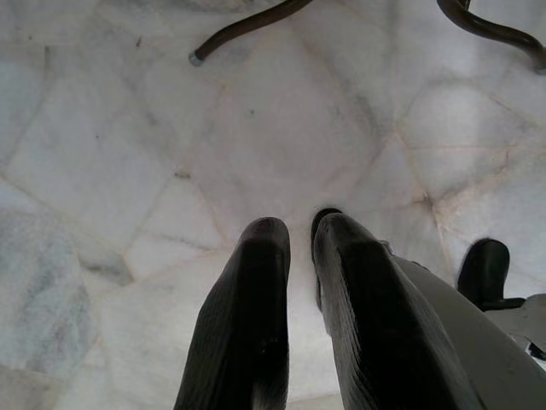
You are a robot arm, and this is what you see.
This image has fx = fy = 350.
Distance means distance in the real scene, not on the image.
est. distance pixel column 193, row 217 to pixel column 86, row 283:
0.263 m.
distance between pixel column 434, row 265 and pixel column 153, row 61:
0.679 m.
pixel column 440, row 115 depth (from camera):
0.640 m.
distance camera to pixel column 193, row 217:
0.680 m.
